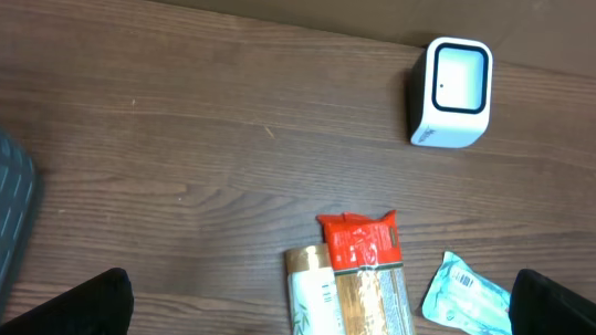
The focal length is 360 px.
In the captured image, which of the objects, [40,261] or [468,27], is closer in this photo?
[40,261]

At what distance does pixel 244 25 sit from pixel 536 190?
47.8 cm

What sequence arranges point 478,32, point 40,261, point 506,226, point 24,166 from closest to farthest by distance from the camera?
point 24,166 → point 40,261 → point 506,226 → point 478,32

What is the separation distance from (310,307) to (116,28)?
43.7cm

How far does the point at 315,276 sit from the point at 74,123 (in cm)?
34.1

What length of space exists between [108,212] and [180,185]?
3.26 inches

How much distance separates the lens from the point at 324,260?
0.391 m

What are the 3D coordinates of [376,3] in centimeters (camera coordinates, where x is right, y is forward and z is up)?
(10.7, 47.9, 22.3)

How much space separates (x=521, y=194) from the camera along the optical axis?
0.484 metres

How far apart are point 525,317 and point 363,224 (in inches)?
13.26

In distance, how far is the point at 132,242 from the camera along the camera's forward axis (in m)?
0.411

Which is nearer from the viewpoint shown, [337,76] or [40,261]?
[40,261]

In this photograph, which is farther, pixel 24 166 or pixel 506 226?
pixel 506 226

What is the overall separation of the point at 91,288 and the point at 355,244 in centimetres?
34.4

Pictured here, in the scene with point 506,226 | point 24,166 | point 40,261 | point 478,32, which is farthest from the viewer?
point 478,32

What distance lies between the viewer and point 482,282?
0.433 metres

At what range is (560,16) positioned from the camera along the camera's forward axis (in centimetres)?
45.4

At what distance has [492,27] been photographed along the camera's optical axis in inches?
19.24

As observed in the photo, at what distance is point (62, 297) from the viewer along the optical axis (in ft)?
0.251

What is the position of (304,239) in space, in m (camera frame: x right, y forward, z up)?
(0.009, 0.432, -0.086)

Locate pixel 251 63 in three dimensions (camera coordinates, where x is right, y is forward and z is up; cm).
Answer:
(-6.4, 49.8, 14.4)

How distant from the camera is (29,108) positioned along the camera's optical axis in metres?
0.444

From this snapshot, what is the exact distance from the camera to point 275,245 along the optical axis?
0.427 m
